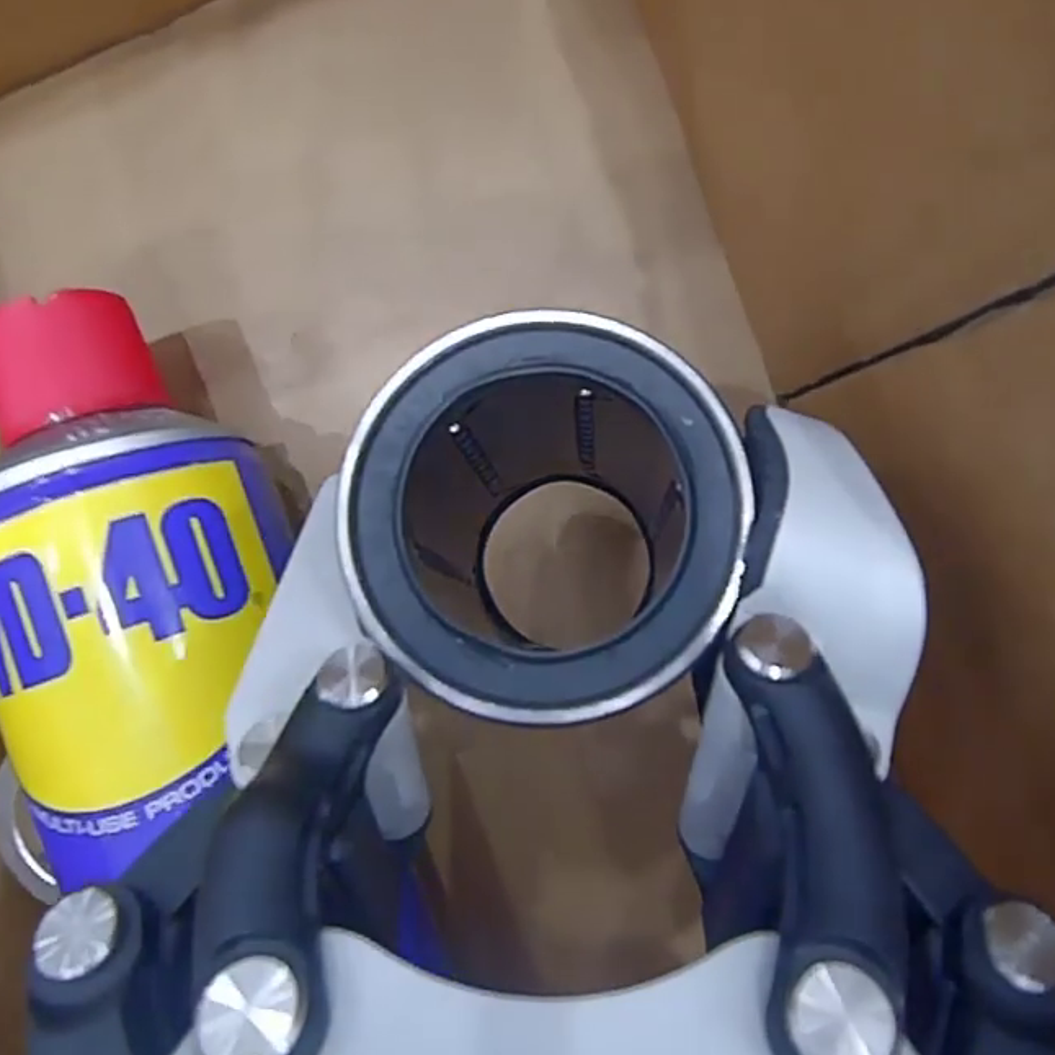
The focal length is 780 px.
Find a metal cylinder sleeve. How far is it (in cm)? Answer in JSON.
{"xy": [500, 407], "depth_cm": 10.2}
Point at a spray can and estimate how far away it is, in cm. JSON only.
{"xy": [116, 557], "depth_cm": 13.7}
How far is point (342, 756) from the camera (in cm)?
7.9
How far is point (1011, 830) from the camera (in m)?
0.114
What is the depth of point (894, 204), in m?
0.084
